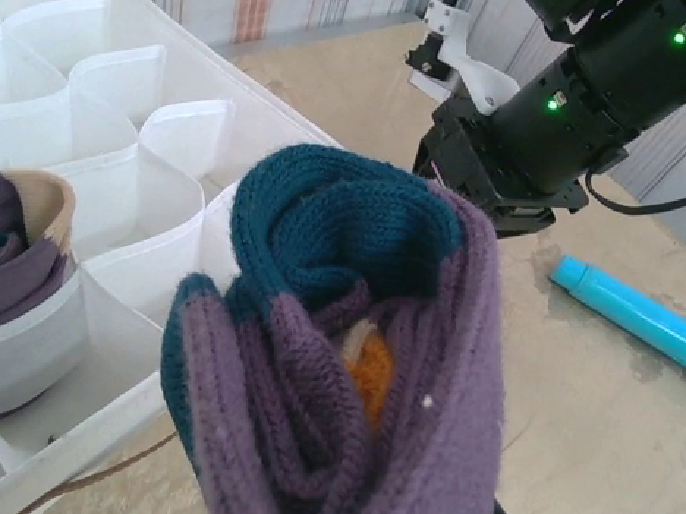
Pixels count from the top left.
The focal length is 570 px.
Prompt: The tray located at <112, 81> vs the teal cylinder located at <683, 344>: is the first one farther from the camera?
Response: no

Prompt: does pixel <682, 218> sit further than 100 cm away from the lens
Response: no

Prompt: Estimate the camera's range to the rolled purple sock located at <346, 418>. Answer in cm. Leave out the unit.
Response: 6.7

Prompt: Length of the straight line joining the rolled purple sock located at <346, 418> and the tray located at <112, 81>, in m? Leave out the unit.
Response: 0.355

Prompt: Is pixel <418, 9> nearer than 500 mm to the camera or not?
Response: no

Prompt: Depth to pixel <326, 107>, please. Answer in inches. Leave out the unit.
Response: 22.0

